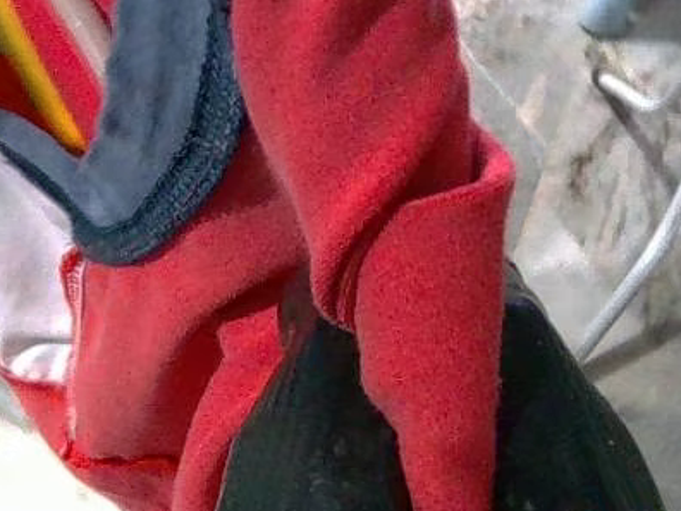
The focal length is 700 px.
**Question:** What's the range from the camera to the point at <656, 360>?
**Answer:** 87.4 centimetres

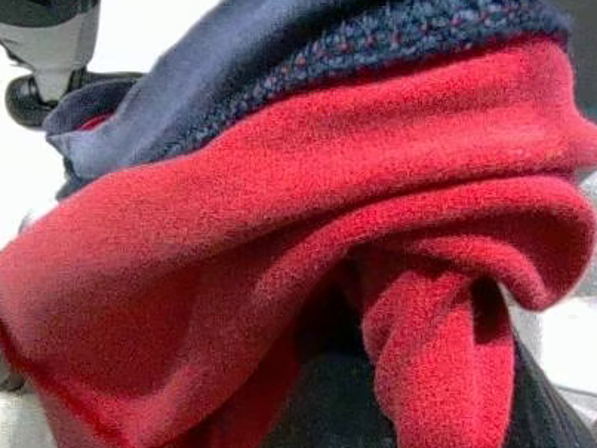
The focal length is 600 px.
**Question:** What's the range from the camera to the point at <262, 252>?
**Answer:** 7.3 centimetres

